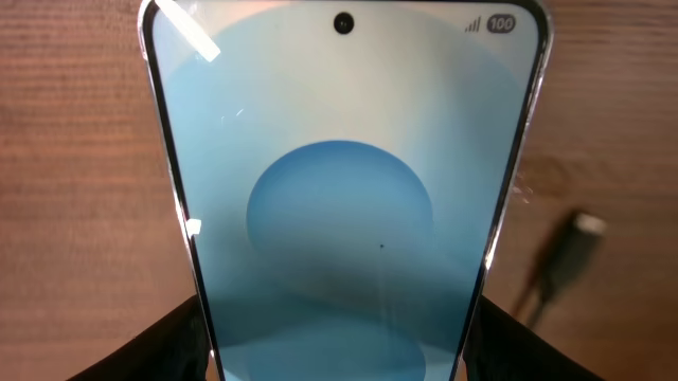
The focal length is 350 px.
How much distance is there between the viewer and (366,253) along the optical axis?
0.274 ft

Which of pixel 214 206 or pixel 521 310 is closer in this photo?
pixel 214 206

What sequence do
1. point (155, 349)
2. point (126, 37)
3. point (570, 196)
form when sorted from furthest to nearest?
point (570, 196), point (126, 37), point (155, 349)

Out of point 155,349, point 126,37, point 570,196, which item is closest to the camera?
point 155,349

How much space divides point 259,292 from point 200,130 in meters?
0.043

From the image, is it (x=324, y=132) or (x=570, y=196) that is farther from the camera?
(x=570, y=196)

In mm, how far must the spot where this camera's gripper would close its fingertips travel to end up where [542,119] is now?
90

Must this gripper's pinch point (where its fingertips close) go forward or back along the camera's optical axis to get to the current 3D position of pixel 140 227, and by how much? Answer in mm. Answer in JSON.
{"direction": "forward", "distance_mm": 32}

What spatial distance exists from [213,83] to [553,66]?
0.099m

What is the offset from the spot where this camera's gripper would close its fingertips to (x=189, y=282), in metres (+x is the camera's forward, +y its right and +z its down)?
(0.045, -0.061, 0.003)

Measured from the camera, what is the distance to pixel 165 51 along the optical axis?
6.6 cm

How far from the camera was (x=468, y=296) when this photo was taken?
0.087m

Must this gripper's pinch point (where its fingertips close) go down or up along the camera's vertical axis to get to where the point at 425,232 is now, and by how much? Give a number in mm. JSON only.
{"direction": "up", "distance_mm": 24}

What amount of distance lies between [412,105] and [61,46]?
10.3 centimetres

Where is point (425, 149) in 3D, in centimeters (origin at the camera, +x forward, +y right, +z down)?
(7.3, 1.8, -0.9)

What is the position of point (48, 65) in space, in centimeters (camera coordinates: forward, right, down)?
(10.1, -8.7, -3.8)

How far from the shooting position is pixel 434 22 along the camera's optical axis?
0.064 m

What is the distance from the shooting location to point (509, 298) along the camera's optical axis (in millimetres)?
149

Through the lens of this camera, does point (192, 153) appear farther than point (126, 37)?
No

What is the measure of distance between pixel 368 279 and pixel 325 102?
45 mm

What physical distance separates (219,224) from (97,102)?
0.065 meters

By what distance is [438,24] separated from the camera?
6.4 cm

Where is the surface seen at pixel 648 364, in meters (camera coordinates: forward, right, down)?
(0.172, 0.156, 0.087)

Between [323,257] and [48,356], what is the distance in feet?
0.537

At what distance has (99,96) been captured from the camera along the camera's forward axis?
10.5 cm

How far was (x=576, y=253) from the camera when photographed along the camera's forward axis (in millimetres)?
132

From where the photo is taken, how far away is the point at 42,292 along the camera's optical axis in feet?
0.463
